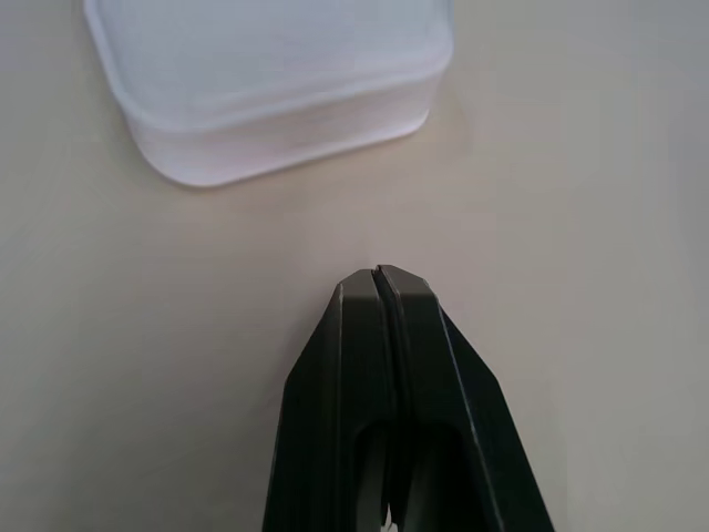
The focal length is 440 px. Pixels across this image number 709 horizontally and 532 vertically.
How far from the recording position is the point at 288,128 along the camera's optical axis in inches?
3.83

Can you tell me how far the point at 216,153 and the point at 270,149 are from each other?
0.012m

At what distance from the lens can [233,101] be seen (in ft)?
0.292

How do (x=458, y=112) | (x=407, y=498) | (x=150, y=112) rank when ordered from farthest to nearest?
(x=458, y=112) > (x=150, y=112) > (x=407, y=498)

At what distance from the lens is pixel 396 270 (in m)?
0.084

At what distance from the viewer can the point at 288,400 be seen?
0.060m

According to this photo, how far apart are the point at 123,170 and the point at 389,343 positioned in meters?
0.080

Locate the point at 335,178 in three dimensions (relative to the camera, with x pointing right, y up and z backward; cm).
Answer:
(-0.4, 2.2, -11.3)

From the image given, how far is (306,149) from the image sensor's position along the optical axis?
0.107 m

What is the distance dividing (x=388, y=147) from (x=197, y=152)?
5.0 centimetres

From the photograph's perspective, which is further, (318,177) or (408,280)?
(318,177)

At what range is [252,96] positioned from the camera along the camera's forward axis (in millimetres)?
90

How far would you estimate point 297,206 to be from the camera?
0.109 m

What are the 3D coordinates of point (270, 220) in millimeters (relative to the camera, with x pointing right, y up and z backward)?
(-19, 11, -107)

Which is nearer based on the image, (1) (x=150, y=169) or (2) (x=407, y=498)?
(2) (x=407, y=498)

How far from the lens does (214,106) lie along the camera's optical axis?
8.8 centimetres

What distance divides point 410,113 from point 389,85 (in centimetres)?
1.5

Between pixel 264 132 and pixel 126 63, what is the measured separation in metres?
0.031

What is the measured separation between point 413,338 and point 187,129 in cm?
6.1

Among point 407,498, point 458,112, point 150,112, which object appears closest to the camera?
point 407,498

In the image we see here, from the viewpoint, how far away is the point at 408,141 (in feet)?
0.394

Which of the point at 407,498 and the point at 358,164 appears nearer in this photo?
the point at 407,498

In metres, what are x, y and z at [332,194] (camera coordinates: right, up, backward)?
(-0.004, 0.018, -0.112)
